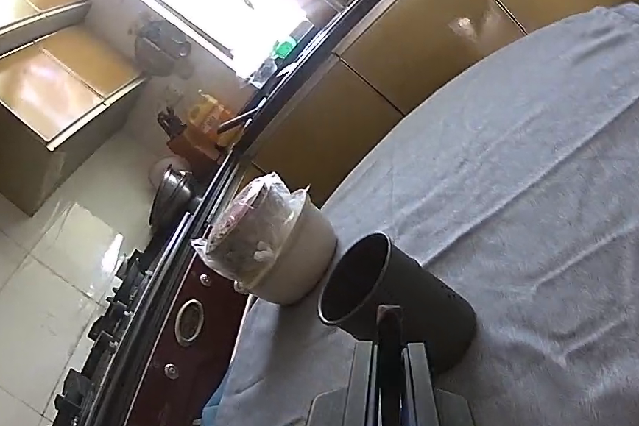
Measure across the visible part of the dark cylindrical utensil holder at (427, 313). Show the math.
True size ≈ 12.6 cm
Edges: (333, 268), (473, 336)
Apparent size = √((473 - 333)² + (336 - 268)²) = 156 px
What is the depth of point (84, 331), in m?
1.142
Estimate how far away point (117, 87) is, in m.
1.465
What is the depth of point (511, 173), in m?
0.440
